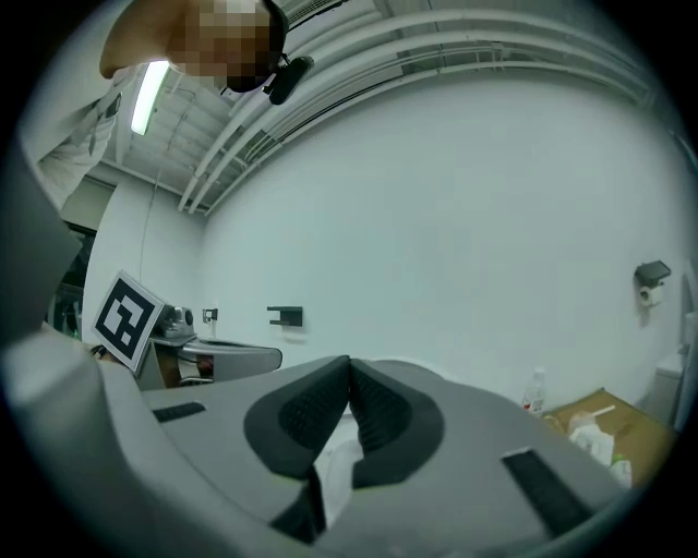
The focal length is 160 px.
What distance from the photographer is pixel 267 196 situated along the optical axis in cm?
114.4

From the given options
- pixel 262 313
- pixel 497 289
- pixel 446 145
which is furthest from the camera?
pixel 262 313

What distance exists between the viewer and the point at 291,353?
0.744 m

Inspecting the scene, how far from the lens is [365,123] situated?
835 mm

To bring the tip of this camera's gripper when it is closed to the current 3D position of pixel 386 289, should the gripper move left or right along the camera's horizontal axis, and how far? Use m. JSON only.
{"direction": "right", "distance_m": 0.136}

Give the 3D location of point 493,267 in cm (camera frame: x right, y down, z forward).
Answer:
(46.3, -2.3, 43.6)

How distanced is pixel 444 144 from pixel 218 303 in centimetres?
197.5

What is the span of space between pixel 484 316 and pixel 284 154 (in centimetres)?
176.9

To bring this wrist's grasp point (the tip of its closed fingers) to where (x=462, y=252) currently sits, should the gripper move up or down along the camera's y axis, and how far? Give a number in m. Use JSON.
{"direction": "up", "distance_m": 0.129}

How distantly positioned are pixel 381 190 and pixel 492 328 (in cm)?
69.0

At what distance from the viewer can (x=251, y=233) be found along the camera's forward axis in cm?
114.1

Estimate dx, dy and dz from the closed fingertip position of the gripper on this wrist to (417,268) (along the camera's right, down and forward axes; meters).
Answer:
(0.239, -0.074, 0.448)

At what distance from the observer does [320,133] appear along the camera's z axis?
1.035 meters

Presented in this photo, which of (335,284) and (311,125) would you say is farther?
(311,125)

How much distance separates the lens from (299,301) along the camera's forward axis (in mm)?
777

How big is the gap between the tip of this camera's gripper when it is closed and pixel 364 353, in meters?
0.537

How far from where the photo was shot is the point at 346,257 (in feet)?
2.291

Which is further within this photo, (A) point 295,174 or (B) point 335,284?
(A) point 295,174

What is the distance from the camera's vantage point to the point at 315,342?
69.1 centimetres

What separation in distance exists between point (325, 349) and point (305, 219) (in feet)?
2.213

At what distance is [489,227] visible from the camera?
459mm

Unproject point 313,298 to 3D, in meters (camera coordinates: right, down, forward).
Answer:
(-0.176, 0.109, 0.740)

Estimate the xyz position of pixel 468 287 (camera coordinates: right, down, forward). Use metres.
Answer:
(0.379, 0.041, 0.465)

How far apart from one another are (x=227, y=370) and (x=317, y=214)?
2.730ft

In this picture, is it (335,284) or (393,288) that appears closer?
(393,288)

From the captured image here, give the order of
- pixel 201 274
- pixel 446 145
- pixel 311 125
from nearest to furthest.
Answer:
pixel 446 145 < pixel 311 125 < pixel 201 274

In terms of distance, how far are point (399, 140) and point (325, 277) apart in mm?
805
